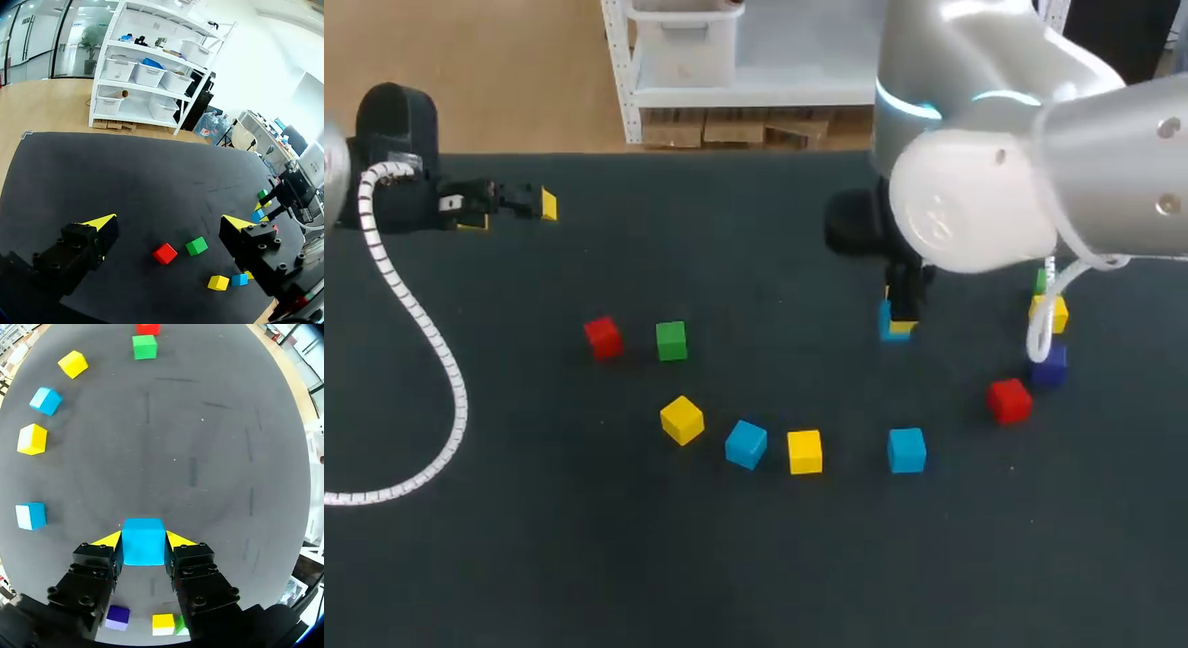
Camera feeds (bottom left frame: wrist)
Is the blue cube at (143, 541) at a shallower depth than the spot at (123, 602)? yes
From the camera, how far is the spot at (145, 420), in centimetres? Depth: 14.3 centimetres.
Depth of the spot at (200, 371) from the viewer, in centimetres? Somewhere near 14.7 centimetres.
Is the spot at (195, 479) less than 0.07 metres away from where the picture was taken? no
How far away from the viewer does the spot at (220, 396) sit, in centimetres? Maybe 15.0 centimetres.
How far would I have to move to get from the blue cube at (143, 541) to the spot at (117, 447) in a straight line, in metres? I get 0.100 metres.
